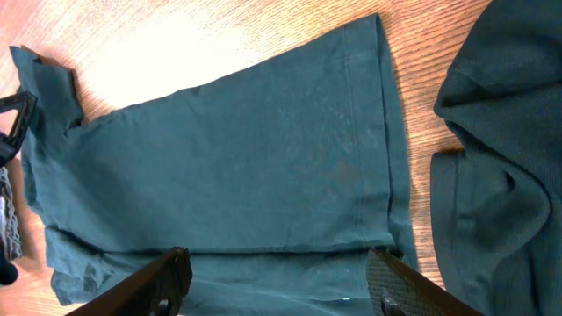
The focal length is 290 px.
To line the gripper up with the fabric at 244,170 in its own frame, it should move 3.2 cm to the left and 5.0 cm down.
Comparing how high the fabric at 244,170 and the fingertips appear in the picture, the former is higher.
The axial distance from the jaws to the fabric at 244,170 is 16.2 cm.
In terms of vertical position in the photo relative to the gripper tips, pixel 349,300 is further down.
